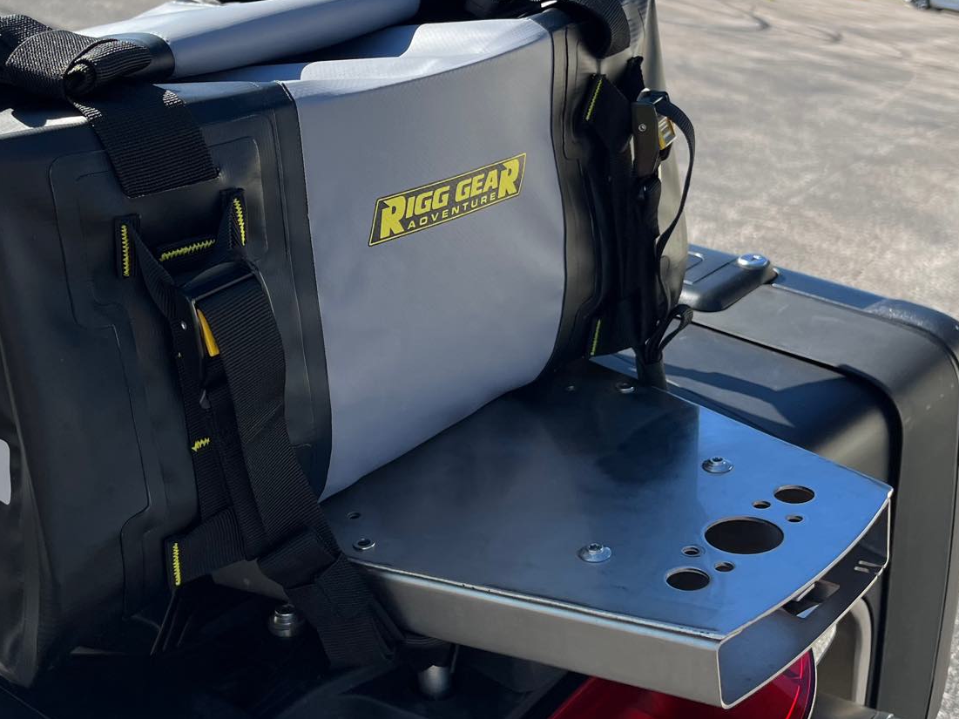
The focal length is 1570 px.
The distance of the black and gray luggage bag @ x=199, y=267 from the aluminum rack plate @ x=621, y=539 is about 22.6 centimetres.
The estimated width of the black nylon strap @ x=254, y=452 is 4.2 centimetres.
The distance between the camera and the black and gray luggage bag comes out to 65.8 centimetres.
